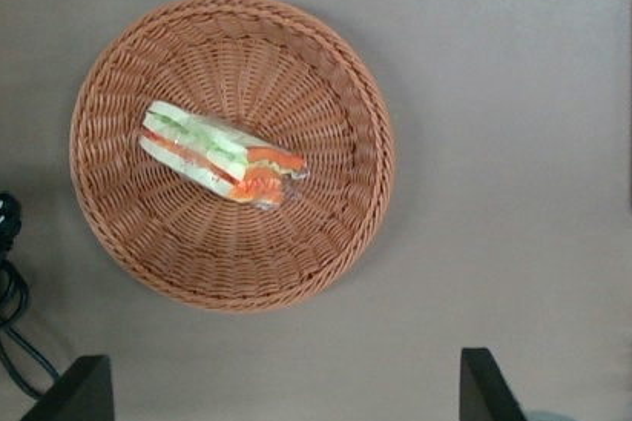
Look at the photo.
For the fingers to line up with the sandwich, the hand should shift 10 centimeters to the left.
Laterally, the round reddish-brown basket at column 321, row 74 lies away from the gripper tips by 3 centimeters to the left.
Pointing the TCP at the round reddish-brown basket means moving it in the image up.
Depth-wise, along the approach, the round reddish-brown basket lies in front of the fingers by 42 centimeters.
